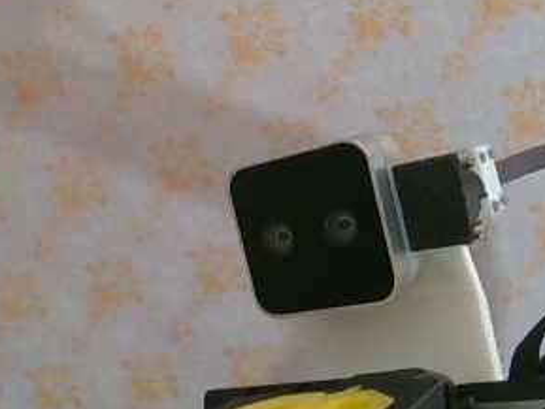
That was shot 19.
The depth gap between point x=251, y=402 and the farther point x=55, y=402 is 0.50 metres.
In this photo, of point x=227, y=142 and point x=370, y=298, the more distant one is point x=227, y=142.
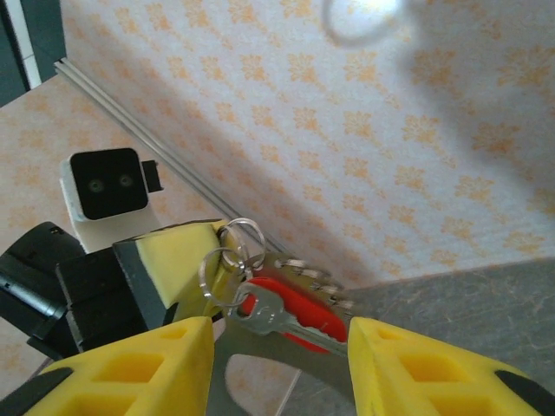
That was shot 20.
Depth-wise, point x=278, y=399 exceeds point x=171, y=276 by 0.69 metres.
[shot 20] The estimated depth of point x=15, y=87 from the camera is 2.47 metres.
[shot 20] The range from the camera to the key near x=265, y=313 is 0.13 metres.
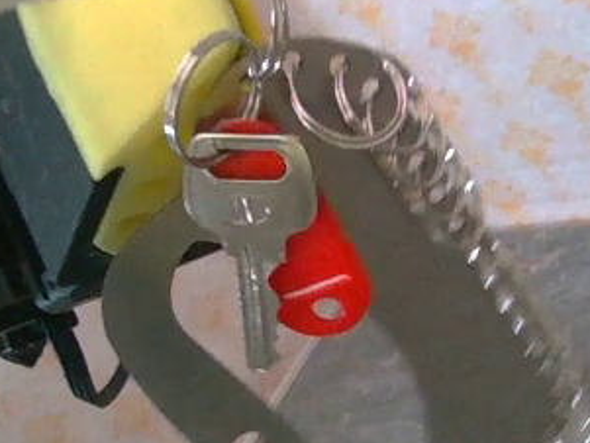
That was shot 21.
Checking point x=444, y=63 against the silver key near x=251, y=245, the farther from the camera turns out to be point x=444, y=63.
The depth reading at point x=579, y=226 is 0.71 metres.
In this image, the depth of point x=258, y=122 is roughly 0.14 metres.
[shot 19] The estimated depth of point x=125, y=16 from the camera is 0.60 metres.
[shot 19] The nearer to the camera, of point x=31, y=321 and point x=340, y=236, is point x=340, y=236.
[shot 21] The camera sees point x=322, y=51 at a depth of 0.14 metres.
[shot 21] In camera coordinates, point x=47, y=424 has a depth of 0.80 metres.
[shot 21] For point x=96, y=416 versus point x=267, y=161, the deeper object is point x=96, y=416.
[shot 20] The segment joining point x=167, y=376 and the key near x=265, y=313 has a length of 0.07 metres.
